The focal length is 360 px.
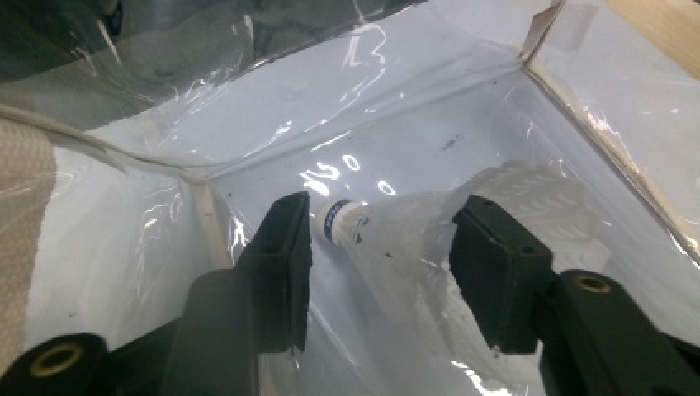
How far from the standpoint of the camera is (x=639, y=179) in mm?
215

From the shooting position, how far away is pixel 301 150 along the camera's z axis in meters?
0.23

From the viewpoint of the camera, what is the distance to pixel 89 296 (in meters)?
0.20

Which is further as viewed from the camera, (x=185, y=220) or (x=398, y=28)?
(x=398, y=28)

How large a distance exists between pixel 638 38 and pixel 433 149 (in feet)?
0.60

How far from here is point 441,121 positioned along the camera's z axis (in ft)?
0.78

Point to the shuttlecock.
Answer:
(397,240)

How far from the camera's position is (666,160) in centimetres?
21.9

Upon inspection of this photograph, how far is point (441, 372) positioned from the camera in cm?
17.6

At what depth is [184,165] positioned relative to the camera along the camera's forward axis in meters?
0.23

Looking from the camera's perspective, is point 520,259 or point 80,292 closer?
point 520,259

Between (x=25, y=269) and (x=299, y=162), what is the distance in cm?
16.3

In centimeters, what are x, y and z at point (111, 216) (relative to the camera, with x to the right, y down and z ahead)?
(-14.5, 1.2, 21.7)

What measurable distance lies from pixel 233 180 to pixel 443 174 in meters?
0.13

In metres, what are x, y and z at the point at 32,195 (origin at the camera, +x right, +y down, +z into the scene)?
(-0.065, 0.000, 0.073)

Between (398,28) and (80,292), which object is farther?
(398,28)

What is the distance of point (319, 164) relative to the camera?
8.99 inches
